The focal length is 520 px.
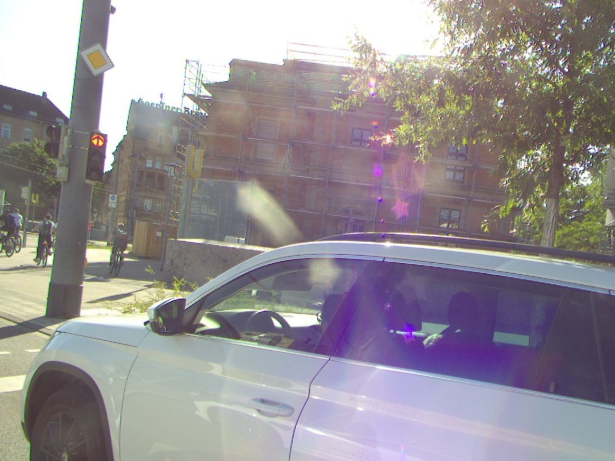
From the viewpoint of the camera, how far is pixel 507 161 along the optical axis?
4.87m

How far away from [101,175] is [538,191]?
7.44 metres

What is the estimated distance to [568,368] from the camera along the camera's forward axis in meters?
2.71

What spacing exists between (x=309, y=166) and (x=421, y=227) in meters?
8.17

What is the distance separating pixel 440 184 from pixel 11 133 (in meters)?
73.1

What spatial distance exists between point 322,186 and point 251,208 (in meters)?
8.86

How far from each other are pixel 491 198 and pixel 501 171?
29.0m

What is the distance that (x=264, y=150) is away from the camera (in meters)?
35.0

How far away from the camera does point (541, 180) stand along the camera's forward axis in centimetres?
498

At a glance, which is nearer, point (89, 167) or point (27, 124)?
point (89, 167)

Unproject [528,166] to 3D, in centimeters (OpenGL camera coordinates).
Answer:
(241, 69, -548)

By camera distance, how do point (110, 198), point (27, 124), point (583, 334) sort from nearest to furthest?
1. point (583, 334)
2. point (110, 198)
3. point (27, 124)

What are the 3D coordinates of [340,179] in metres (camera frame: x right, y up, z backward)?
(2.13, 3.07, -32.97)

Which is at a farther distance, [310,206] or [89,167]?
[310,206]

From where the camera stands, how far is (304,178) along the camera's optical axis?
106 feet

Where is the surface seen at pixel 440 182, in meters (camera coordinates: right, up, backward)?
(8.42, 2.96, -32.55)

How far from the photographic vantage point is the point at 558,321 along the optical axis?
66.6 inches

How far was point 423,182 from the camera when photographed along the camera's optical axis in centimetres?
3215

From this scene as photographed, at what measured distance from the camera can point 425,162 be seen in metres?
6.28

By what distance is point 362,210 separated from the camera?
1276 inches

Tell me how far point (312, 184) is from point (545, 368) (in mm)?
30538

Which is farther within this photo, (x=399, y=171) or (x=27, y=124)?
(x=27, y=124)

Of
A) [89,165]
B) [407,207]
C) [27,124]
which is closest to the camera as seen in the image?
[89,165]
